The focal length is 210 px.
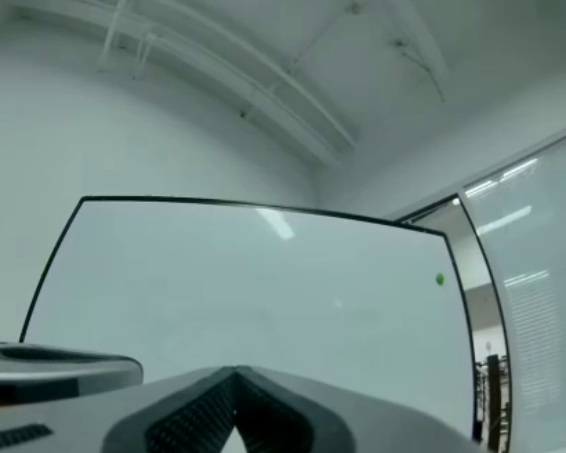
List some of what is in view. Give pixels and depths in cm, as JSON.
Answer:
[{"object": "whiteboard", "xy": [250, 292], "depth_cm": 41.1}]

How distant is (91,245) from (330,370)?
2.057 ft

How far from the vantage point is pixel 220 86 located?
169.9cm

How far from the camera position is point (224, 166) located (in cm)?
143.2

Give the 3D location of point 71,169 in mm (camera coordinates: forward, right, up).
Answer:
(662, -953, 316)

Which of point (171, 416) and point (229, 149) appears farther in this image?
point (229, 149)

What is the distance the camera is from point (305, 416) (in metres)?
0.056

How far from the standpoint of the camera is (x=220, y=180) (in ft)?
4.410

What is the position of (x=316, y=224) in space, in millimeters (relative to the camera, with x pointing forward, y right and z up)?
(549, 87, 6)

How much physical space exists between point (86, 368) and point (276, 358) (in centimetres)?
35.0

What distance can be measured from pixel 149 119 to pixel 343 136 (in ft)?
5.691

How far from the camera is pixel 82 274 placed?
1.110 feet

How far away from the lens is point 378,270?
0.508 m

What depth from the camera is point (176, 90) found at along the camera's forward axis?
4.612 feet

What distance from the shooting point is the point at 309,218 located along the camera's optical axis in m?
0.555

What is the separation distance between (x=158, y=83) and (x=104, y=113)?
1.996ft

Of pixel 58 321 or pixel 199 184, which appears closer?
pixel 58 321

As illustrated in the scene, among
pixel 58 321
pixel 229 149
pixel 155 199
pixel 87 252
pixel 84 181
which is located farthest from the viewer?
pixel 229 149
